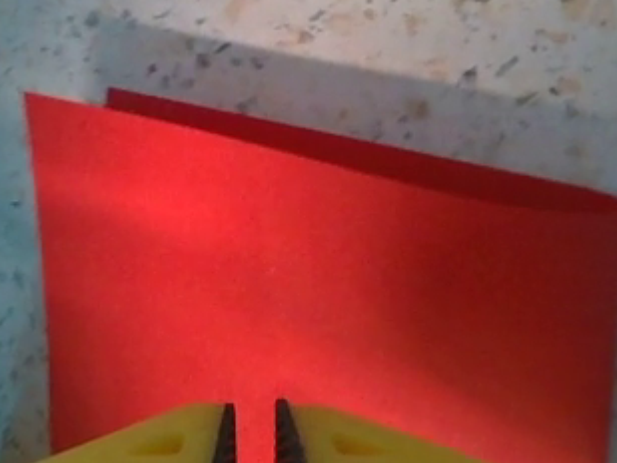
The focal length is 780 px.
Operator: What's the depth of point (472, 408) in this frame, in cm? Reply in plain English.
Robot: Close to 11.4 centimeters.
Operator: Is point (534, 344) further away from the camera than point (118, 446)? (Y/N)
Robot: Y
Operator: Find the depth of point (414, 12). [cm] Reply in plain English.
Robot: Around 11.2 centimeters.
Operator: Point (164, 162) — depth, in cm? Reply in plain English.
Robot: About 13.7 centimeters from the camera.
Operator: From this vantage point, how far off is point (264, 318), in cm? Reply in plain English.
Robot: Its depth is about 13.0 centimeters.
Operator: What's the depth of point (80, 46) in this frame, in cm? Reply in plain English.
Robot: 14.8 centimeters or so.
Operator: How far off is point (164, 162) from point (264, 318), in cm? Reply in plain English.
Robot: About 3.3 centimeters.
